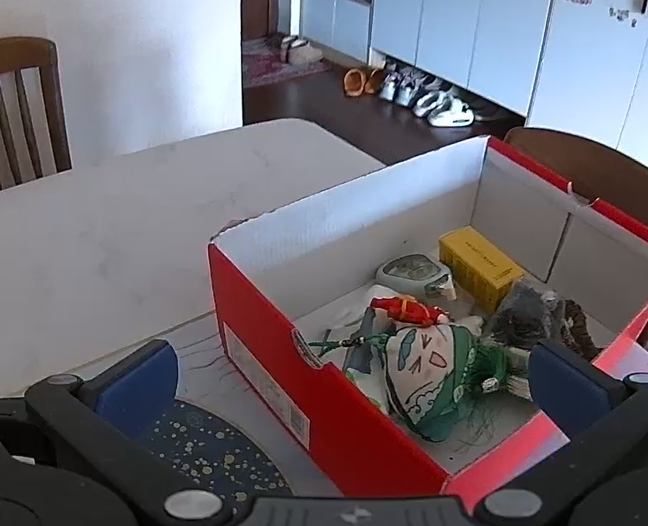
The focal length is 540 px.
Pixel (428, 309): less than 8 inches from camera? Answer: no
Depth ordering question: pixel (170, 109) in front of pixel (630, 42) relative to the camera? Answer: yes
How much distance lies between pixel (100, 334) and pixel (630, 42), point to point? Answer: 74.0 inches
If I'm looking through this camera, how far away is pixel (451, 458)? Answer: 13.4 inches
